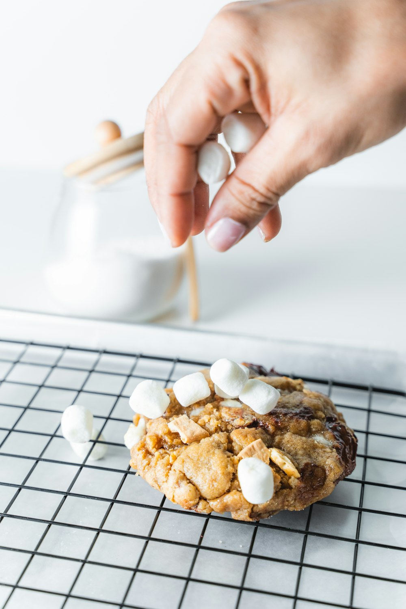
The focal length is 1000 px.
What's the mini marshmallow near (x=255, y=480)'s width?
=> Approx. 1.2 cm
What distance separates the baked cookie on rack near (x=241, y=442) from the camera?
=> Approx. 35.3 cm
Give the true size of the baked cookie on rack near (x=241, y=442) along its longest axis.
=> Approx. 8.0 cm
